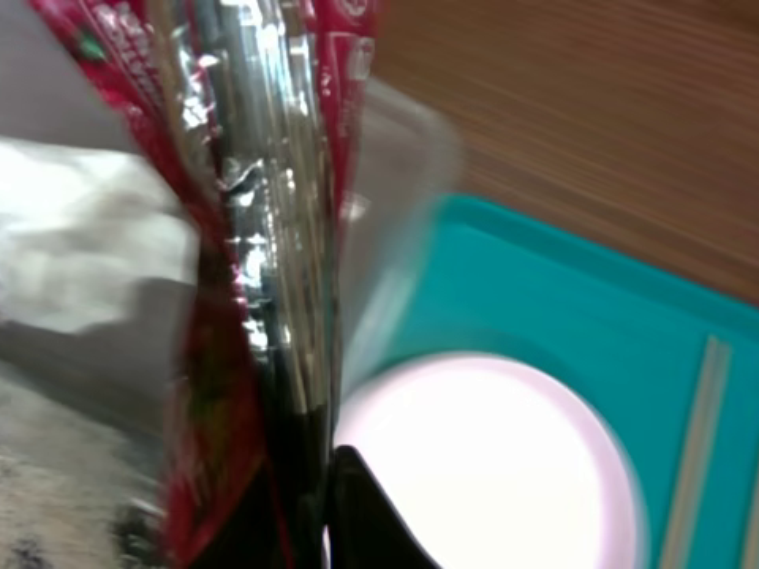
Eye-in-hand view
depth to the white napkin @ (64, 212): 247 mm
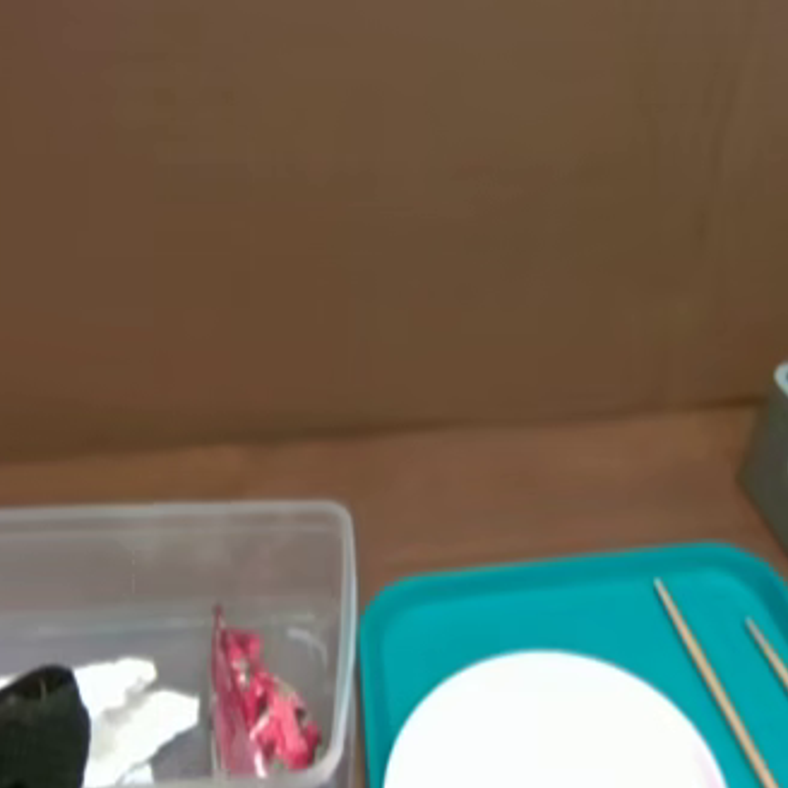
depth to the white plate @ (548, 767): 449 mm
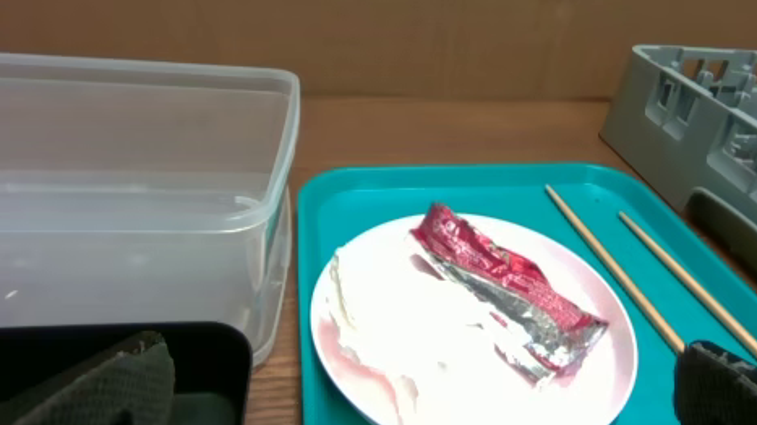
depth to the white plate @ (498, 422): 263 mm
